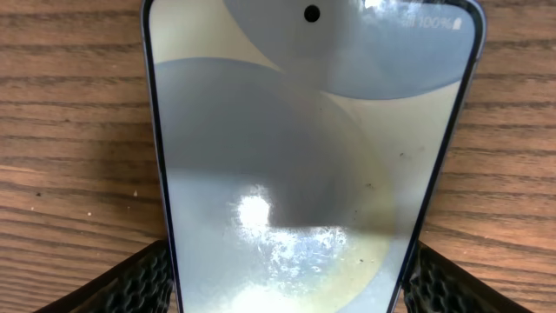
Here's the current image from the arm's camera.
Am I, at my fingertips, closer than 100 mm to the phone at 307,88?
Yep.
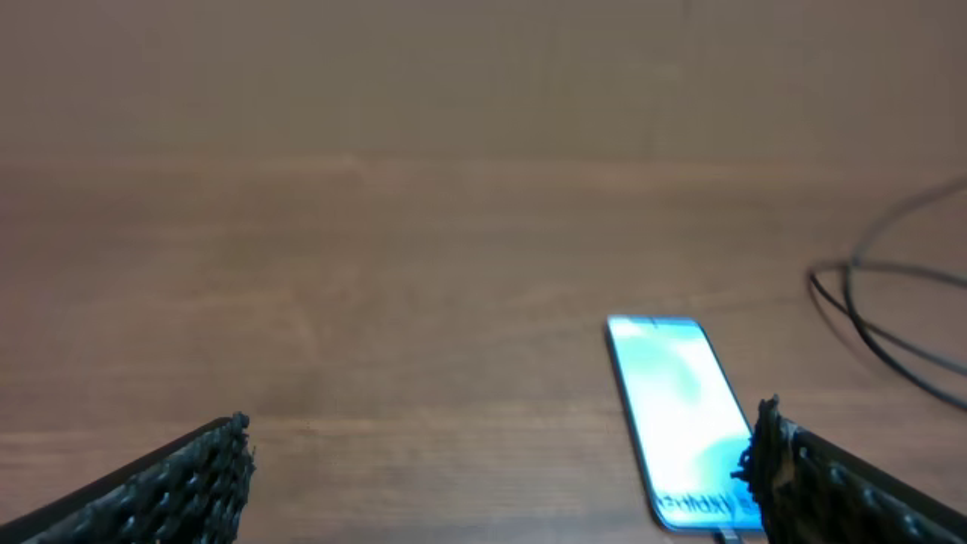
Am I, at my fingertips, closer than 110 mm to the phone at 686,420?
Nope.
